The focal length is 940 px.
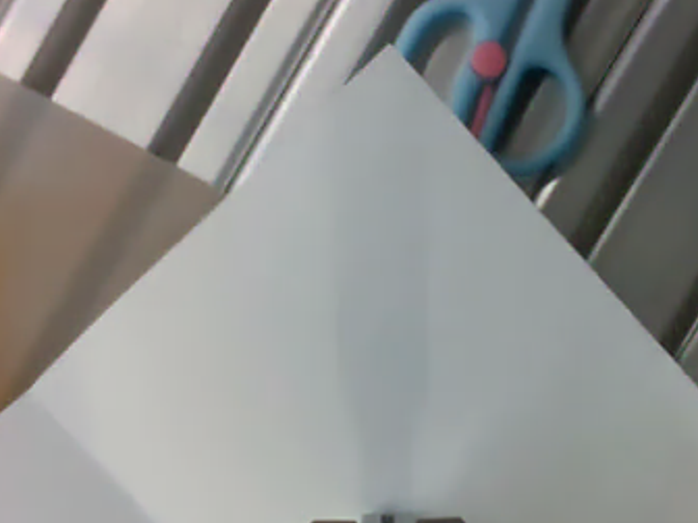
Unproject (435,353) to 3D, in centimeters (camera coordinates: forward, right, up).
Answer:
(26.6, 2.5, -2.6)

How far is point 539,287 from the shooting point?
0.860 ft

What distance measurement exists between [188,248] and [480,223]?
0.274 feet

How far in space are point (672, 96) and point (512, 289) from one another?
7.6 centimetres

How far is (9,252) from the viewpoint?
11.04 inches

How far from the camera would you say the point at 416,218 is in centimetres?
26.4

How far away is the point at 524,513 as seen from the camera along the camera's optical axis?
0.265 m

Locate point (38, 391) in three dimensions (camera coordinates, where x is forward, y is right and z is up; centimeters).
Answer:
(28.0, -9.0, -3.8)

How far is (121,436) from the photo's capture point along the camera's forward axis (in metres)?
0.279

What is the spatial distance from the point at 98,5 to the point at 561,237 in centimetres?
14.9

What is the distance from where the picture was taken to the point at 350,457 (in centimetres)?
27.1

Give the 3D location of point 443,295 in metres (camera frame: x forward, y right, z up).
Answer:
(0.264, 0.027, -0.010)

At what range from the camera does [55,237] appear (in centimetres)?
28.0

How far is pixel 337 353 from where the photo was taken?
0.268 metres

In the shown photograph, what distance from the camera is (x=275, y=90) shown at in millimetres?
278

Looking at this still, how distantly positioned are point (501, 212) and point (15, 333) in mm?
146

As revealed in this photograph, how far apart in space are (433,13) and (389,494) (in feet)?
0.455

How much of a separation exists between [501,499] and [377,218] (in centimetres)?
8.8
